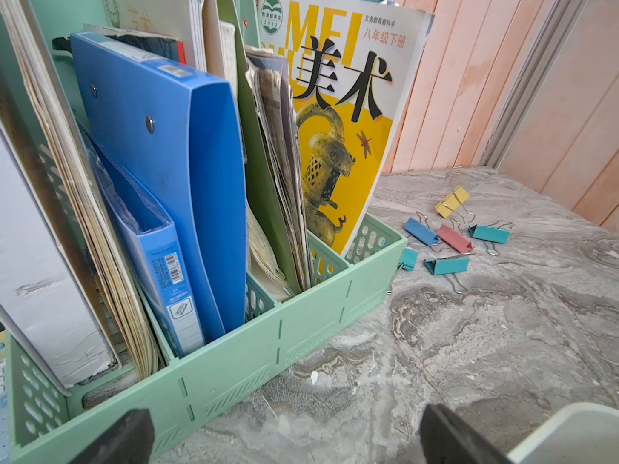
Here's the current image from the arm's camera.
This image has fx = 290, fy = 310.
Which side of the photo, bottom or top, should a crop start from so that the pink clip disappears before the blue folder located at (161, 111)? -> Bottom.
Does a push to the right in the image carry the pink clip away from or toward the blue folder? -> Away from.
Loading items starting from the right side of the image, is the blue folder loaded after or before the pink clip? -> After.
A laser rangefinder at the camera fires one pulse that strikes both the pink clip and the blue folder. Does the reflection off the pink clip come back later? -> Yes.
Plotting raw top-origin pixel (x, y) centers on a standard y-up chart, which point sits nearer the chart's bottom, the blue folder or the pink clip? -> The blue folder.
